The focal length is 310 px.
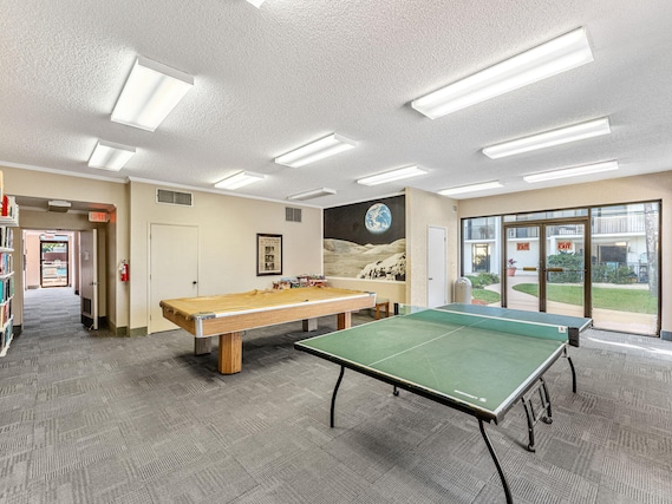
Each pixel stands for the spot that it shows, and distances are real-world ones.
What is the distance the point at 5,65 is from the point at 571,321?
515cm

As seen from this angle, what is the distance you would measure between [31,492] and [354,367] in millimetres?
2077

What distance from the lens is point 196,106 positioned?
2.91m

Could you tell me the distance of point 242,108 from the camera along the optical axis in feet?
9.61

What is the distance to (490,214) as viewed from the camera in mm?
7020

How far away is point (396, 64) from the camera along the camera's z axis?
2.21 metres

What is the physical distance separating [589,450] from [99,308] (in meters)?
8.10

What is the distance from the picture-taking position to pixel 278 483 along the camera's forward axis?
194cm

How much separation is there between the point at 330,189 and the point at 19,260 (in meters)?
6.23

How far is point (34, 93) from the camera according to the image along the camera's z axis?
270 centimetres

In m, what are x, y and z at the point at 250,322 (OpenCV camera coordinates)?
(-0.99, 0.83, 3.67)

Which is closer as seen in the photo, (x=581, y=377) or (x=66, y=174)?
(x=581, y=377)

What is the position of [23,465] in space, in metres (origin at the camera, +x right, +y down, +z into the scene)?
(-2.12, 1.45, 2.18)

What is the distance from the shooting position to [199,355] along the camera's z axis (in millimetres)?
4396

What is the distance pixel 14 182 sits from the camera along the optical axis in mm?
4776

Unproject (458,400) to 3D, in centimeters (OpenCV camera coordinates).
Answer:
(60, 72, 148)

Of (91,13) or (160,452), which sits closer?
(91,13)

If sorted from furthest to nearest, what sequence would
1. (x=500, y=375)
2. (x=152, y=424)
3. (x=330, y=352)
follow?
(x=152, y=424)
(x=330, y=352)
(x=500, y=375)

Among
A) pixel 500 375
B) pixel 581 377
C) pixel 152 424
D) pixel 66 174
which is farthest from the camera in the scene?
pixel 66 174

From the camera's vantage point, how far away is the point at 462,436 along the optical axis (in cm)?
239

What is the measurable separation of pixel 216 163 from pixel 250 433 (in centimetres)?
367

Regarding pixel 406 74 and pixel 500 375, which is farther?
pixel 406 74

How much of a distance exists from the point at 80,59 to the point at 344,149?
8.16 feet
